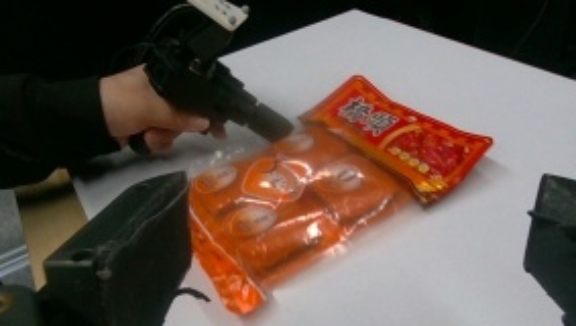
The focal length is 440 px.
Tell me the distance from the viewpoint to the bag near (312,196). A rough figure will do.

It's roughly 356 millimeters from the lens.

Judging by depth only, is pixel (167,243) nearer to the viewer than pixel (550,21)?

Yes.

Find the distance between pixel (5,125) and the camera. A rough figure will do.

I'd estimate 378 millimeters.

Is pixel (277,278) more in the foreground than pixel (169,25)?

Yes.

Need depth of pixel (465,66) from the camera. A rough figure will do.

Somewhere near 534 millimeters.

